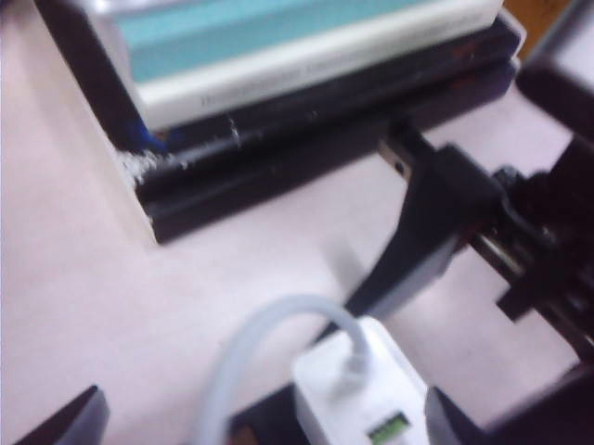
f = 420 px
1. How far is the spot at pixel 380,329 from me, looking through this camera?
A) 69 mm
B) 252 mm
C) 132 mm
C
2. Taking 350 mm as the threshold, is the spot at pixel 341,53 beyond it from the camera?
A) Yes
B) No
B
3. Tell me how far into the scene the spot at pixel 515,362 sits, measured from the camera.
A) 115 mm
B) 246 mm
B
4. How much more distant than the spot at pixel 57,343 is the spot at pixel 494,16?
A) 86 mm
B) 183 mm
A
5. Under 330 mm from the camera, the spot at pixel 487,400?
A) Yes
B) No
A
6. Give me the depth of the spot at pixel 286,84.
A) 731 mm
B) 344 mm
C) 502 mm
D) 236 mm
D
